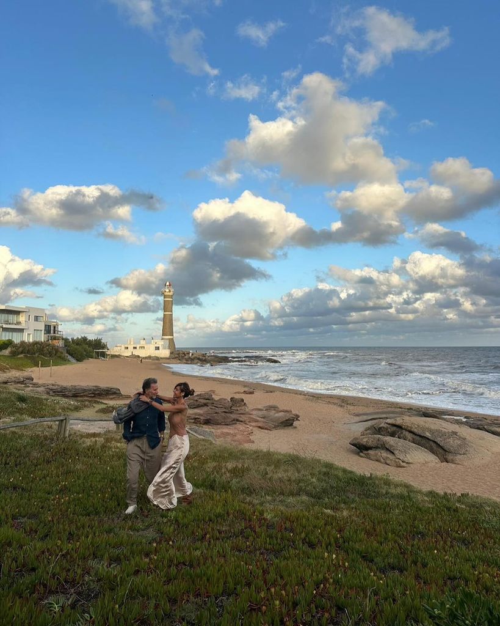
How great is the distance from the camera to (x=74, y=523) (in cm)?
647

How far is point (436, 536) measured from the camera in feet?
22.9

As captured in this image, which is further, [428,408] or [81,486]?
[428,408]

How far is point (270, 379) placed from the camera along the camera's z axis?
55188 mm

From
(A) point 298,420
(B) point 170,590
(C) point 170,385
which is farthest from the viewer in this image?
(C) point 170,385

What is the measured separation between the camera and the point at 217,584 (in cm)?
463

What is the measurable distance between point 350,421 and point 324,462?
38.5ft

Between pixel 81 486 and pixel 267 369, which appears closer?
pixel 81 486

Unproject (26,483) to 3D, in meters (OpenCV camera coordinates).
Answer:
(-4.79, 3.66, 8.52)

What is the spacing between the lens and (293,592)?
4.47 metres

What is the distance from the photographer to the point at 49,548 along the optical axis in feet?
17.7

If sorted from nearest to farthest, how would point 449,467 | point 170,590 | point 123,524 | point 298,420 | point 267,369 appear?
point 170,590 < point 123,524 < point 449,467 < point 298,420 < point 267,369

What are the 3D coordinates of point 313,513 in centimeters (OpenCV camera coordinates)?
(126, 396, 787)

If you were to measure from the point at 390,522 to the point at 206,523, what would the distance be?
3520 mm

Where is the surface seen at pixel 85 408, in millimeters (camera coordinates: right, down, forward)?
(-9607, 5589, 23219)

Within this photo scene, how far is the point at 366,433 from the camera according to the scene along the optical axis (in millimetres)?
19406

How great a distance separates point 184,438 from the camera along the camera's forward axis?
310 inches

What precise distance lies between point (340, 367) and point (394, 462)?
63503mm

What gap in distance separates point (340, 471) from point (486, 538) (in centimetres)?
590

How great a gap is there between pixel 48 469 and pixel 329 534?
23.0ft

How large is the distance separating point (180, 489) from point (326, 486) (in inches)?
174

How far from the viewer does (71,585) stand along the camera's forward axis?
15.1 ft

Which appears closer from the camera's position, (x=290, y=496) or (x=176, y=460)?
(x=176, y=460)
